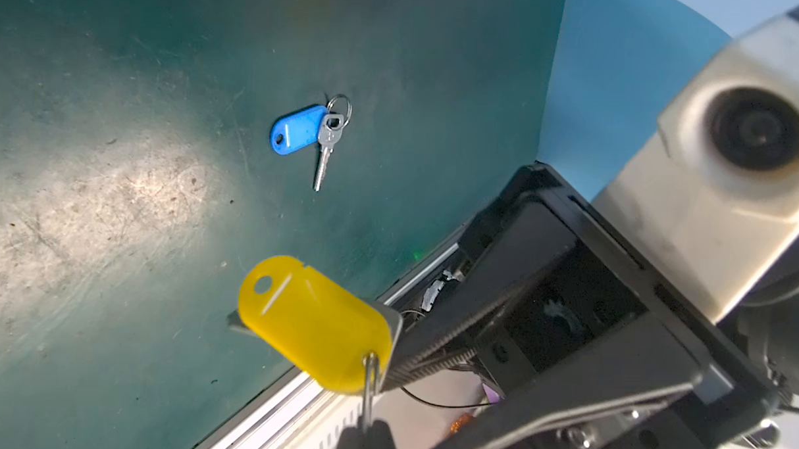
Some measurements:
With the yellow-tagged key at (314, 321) as the destination, does the blue-tagged key at (297, 127) travel closer to the camera or farther from the camera?
=> Closer
If someone slid the yellow-tagged key at (314, 321) over to the blue-tagged key at (297, 127), would it travel up or down in the frame?
=> Up
